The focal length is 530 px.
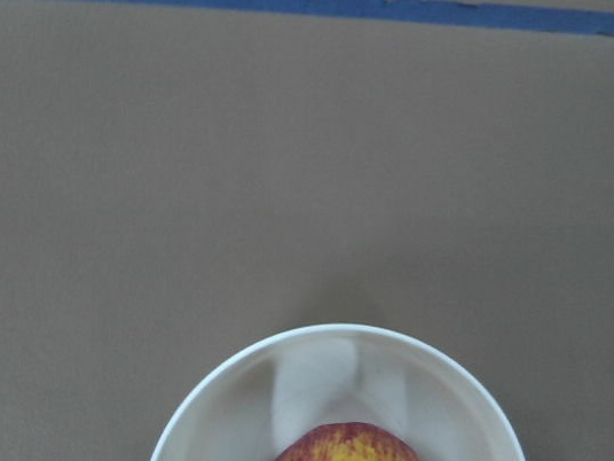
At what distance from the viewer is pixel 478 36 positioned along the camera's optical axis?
0.209 m

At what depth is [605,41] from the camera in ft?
0.683

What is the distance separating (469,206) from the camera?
20.8 cm

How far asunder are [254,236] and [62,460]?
11.5cm

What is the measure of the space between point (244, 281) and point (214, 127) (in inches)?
2.42

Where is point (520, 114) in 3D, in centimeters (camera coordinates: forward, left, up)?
(20.8, -8.5, 4.6)

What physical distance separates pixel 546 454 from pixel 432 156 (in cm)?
12.6

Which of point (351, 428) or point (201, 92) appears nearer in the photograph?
point (351, 428)

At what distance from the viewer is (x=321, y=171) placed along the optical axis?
210 millimetres

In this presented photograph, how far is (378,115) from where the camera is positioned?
21.0cm

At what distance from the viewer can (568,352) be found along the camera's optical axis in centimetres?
20.6

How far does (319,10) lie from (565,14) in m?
0.099

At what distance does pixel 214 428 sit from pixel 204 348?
3.5 cm

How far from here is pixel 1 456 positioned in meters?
0.211

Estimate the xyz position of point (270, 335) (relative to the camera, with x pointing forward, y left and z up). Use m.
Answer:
(0.210, 0.014, -0.041)

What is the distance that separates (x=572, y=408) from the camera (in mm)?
206

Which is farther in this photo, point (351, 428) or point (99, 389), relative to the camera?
point (99, 389)

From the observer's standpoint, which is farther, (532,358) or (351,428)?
(532,358)

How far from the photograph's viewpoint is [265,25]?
211 millimetres

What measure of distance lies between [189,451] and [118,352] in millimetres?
54

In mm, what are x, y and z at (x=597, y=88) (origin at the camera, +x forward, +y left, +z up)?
(208, -116, 57)
